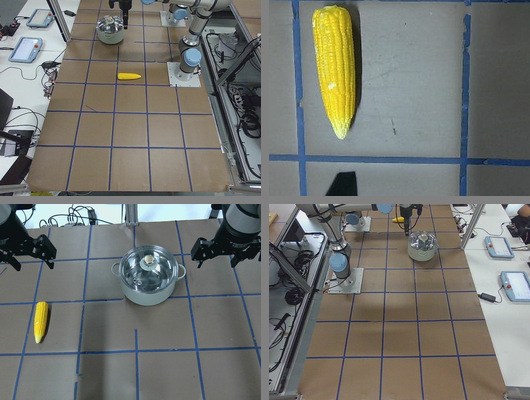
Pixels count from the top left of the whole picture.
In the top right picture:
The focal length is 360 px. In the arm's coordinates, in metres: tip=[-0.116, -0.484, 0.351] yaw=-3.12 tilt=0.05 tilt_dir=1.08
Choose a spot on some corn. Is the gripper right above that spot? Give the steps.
Corn: at (335, 69)
Where the gripper would land: (451, 52)
Offset right in the image ~ -0.153 m
Offset up in the image ~ -0.017 m
Image right, in the arm's axes = (cos(yaw), sin(yaw)) = (cos(-3.12), sin(-3.12)) = (-1.000, -0.022)
Image up, in the arm's axes = (-sin(yaw), cos(yaw)) = (0.022, -1.000)
Move = offset right * image right + offset up * image up = -0.153 * (-1.000, -0.022) + (-0.017) * (0.022, -1.000) = (0.153, 0.020) m
Goal = tip + move = (-0.116, -0.484) + (0.153, 0.020) = (0.037, -0.464) m
Length of the move = sqrt(0.153**2 + 0.020**2) = 0.154 m
Lined up (within 0.02 m)? 0.154 >= 0.02, so no
